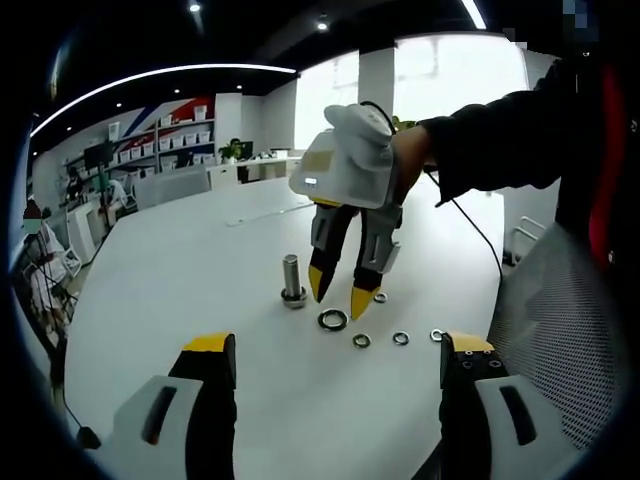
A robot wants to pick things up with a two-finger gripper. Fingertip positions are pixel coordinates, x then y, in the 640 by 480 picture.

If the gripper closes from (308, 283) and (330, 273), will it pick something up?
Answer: No

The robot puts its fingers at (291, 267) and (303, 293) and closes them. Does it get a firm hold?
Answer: Yes

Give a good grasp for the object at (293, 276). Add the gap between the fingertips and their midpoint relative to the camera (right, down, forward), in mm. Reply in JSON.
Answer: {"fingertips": [[280, 285], [304, 276]], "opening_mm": 34, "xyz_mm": [-47, 43, 250]}

